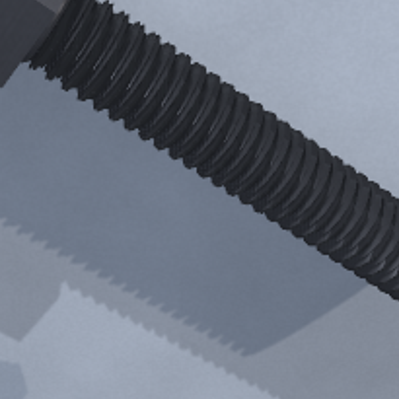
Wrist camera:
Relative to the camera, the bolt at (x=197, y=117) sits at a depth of 132 mm.
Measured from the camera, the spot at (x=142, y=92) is 128 mm away.
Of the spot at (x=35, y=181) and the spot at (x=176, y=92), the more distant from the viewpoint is the spot at (x=35, y=181).
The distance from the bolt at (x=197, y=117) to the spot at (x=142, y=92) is 10 mm.
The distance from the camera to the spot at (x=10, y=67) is 119 mm.
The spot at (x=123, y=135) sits 155 mm from the camera.
